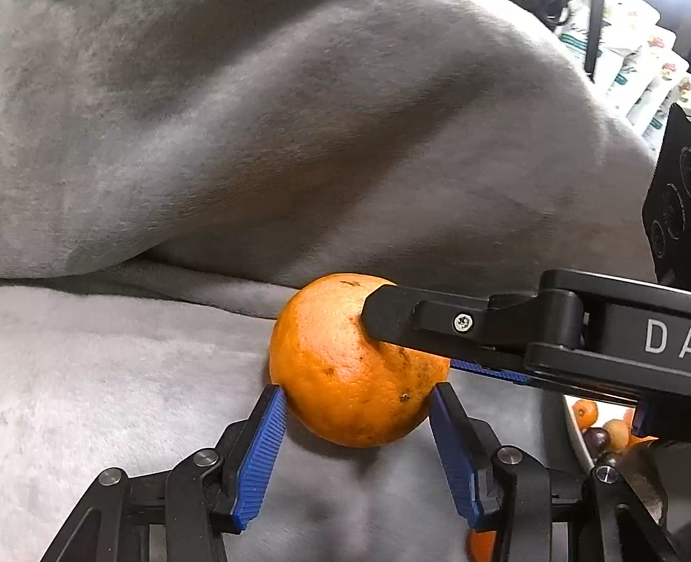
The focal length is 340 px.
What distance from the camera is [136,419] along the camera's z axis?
0.397 ft

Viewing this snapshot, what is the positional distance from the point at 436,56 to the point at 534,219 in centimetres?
11.1

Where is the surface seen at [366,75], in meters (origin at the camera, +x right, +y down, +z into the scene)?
(0.007, -0.079, 0.113)

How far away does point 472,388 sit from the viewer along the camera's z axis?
19.8 cm

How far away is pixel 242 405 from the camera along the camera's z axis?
14.6 cm

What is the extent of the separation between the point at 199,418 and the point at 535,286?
25.5 cm

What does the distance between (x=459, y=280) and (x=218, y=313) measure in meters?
0.152

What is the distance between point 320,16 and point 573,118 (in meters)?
0.136

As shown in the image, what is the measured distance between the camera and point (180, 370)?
0.146 metres

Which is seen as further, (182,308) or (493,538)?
(182,308)

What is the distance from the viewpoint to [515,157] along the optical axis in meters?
0.152

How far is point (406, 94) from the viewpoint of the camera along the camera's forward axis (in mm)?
123

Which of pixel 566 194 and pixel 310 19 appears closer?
pixel 310 19

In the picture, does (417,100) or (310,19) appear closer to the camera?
(310,19)

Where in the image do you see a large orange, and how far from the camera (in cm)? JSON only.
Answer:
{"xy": [344, 366], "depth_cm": 11.5}

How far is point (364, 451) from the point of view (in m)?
0.148

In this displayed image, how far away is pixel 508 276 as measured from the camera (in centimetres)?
22.4

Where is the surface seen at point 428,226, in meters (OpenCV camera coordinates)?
(0.045, -0.030, 0.179)

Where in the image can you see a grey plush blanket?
(62, 406)
